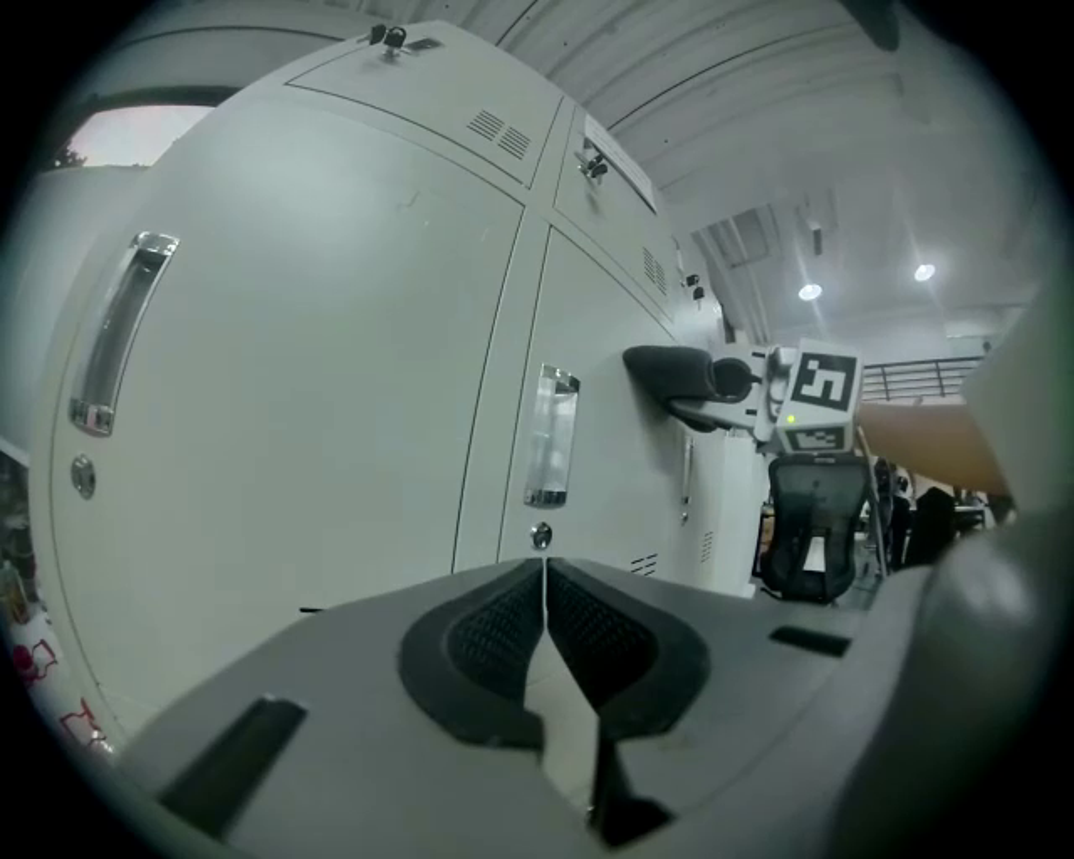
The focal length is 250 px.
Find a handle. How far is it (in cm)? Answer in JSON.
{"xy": [549, 437], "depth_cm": 19.0}
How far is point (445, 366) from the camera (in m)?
0.143
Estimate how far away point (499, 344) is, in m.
0.166
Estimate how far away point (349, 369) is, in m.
0.110
